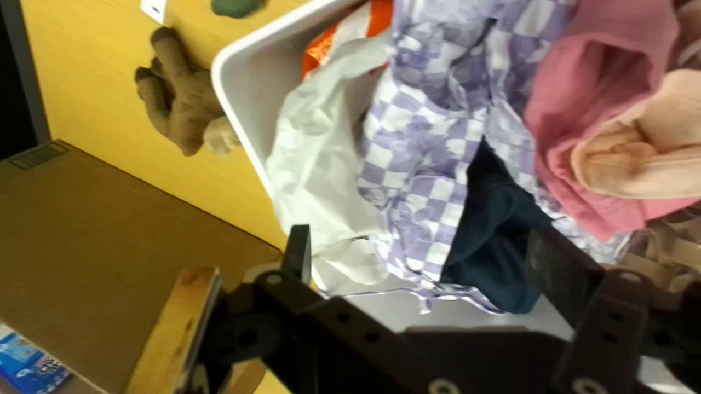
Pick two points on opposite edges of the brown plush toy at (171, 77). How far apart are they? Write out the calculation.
Physical span ≈ 13.4 cm
Opposite edges: (152, 33), (201, 147)
Span in the image = sqrt((201 - 152)^2 + (147 - 33)^2) = 124 px
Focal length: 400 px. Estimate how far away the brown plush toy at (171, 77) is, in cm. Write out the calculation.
Distance from the camera = focal length * physical span / span in the image = 400 * 13.4 / 124 = 43.2 cm
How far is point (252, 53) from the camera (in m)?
0.285
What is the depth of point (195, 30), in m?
0.456
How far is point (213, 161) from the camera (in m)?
0.563
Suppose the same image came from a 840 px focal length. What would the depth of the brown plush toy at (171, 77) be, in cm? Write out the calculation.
Distance from the camera = focal length * physical span / span in the image = 840 * 13.4 / 124 = 90.8 cm
